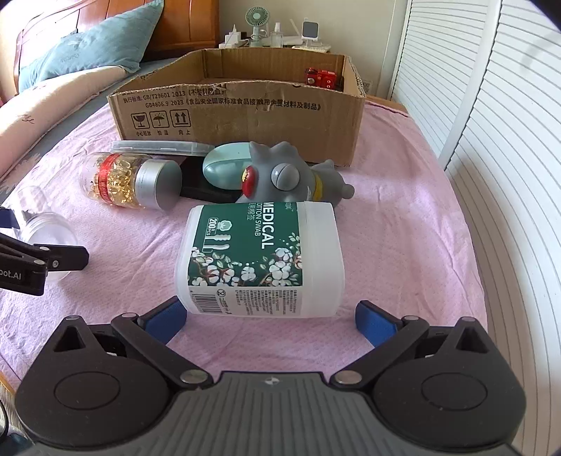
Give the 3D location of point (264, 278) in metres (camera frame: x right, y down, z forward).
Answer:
(-0.003, 0.017, 0.121)

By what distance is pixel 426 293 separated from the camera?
158 millimetres

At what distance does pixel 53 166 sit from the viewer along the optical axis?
26.2 cm

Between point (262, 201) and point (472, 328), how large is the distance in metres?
0.139

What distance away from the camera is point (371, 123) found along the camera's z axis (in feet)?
1.039

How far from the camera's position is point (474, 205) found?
0.407m

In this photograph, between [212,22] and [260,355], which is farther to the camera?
[212,22]

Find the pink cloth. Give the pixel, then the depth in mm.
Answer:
(403, 228), 198 mm

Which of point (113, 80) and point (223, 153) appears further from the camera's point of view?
point (113, 80)

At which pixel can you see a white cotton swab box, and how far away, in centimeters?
[259, 256], 12.7 centimeters

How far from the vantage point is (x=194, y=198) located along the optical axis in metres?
0.214

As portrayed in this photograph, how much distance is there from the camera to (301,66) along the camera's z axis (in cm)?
36.5

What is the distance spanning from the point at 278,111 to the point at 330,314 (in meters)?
0.167

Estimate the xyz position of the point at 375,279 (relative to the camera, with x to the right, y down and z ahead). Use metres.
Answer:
(0.071, 0.026, 0.168)

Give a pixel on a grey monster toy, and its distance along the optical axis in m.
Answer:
[281,175], 0.158 m

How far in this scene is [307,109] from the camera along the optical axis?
19.7cm

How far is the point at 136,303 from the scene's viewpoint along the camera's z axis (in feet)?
0.500

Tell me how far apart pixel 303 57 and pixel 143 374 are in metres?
0.455

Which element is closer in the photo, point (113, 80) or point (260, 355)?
point (260, 355)

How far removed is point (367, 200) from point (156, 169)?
6.86 inches
